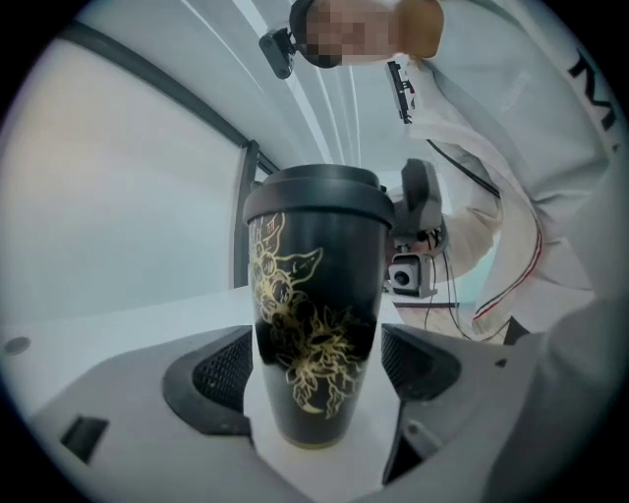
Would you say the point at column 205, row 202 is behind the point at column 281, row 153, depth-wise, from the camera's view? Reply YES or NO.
NO
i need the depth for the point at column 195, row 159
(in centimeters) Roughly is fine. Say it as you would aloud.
sixty-four centimetres
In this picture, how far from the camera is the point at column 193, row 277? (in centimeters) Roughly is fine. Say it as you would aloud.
sixty-nine centimetres
